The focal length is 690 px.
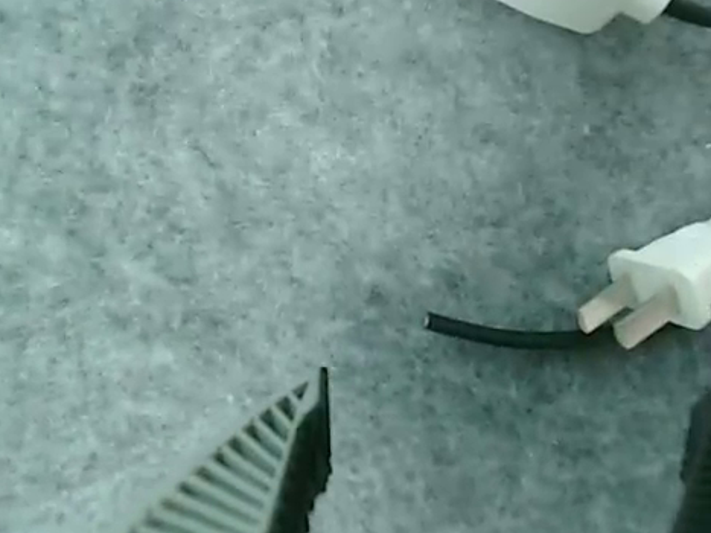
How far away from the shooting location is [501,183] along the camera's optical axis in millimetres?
139

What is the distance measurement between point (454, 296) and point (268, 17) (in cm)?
6.6

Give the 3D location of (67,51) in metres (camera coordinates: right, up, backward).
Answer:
(-0.055, 0.042, -0.137)

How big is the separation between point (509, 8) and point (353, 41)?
0.106 feet

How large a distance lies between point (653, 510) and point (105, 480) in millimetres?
109

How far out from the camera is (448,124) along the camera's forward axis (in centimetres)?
13.9

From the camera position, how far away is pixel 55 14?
0.137 metres

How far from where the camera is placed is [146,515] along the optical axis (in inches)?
3.44

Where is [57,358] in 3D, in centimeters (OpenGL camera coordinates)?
(-5.7, -1.8, -13.7)

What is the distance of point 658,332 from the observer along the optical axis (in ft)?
0.461

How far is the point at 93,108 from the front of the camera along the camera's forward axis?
0.137 metres

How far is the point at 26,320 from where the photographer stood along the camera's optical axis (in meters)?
0.137

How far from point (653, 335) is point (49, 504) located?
0.124 m

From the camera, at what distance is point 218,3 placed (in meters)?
0.137

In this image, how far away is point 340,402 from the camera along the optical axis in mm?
138

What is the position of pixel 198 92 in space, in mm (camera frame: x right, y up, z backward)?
(-31, 34, -137)

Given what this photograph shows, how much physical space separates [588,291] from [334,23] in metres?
0.075
